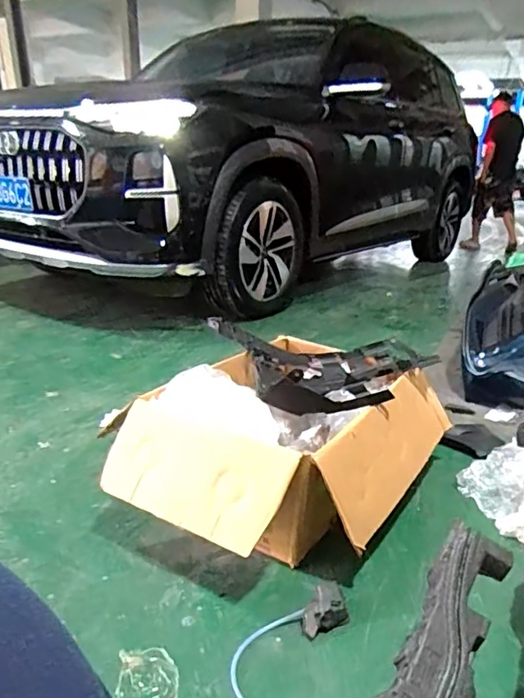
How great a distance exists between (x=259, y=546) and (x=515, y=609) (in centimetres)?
54.7

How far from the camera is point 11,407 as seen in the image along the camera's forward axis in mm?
1916

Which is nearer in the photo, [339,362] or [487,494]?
[487,494]

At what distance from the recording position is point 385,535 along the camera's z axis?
1205mm

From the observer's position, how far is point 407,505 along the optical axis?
1281mm

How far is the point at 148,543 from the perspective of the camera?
1185 millimetres

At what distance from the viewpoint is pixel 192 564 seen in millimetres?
1108

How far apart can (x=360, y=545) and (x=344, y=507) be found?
0.082 m

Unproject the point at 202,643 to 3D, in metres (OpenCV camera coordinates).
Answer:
(-0.108, 0.552, 0.892)

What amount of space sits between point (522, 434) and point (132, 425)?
956 mm

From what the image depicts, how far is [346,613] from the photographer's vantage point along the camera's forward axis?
948mm

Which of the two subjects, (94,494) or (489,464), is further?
(489,464)

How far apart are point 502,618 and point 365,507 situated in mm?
352

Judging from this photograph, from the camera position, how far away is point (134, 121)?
2583 mm

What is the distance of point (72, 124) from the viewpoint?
2.634 metres

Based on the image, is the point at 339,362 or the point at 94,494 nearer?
the point at 94,494

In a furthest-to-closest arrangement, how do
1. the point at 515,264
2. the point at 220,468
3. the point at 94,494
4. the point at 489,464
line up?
the point at 515,264 > the point at 489,464 > the point at 94,494 > the point at 220,468

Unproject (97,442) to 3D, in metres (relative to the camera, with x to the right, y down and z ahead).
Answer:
(-0.490, 0.305, 1.578)

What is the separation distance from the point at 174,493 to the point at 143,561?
0.185 meters

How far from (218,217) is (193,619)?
7.032 feet

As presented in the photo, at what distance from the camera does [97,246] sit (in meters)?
2.646

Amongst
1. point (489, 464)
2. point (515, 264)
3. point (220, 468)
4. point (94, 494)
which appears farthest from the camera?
point (515, 264)

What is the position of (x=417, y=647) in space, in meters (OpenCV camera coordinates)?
(0.237, 0.456, 0.718)
